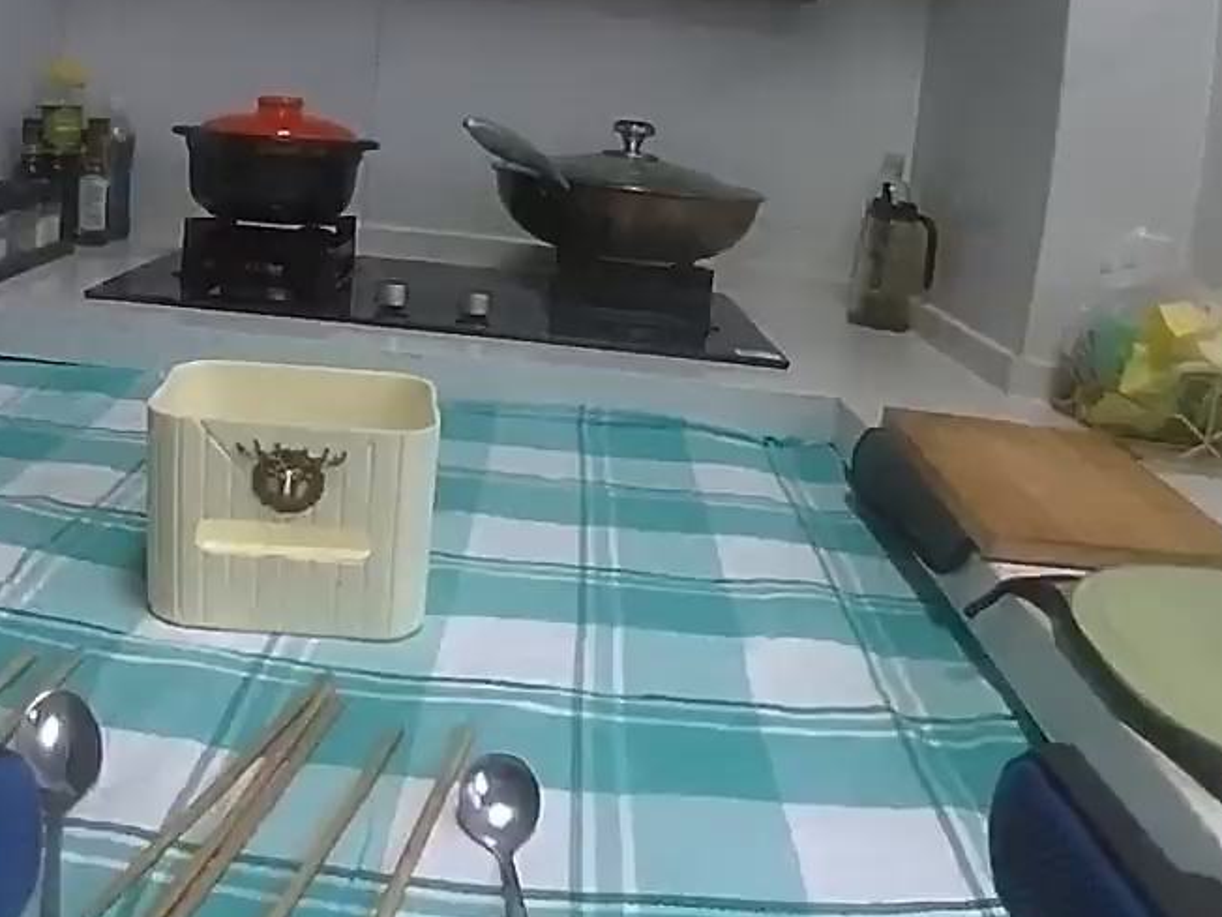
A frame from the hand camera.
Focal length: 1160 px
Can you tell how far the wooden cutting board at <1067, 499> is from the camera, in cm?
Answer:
about 74.1cm
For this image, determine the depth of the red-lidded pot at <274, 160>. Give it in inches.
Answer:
about 49.9in
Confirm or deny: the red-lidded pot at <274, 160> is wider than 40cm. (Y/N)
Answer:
N
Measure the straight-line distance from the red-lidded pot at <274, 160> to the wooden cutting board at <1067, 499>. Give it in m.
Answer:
about 0.910m
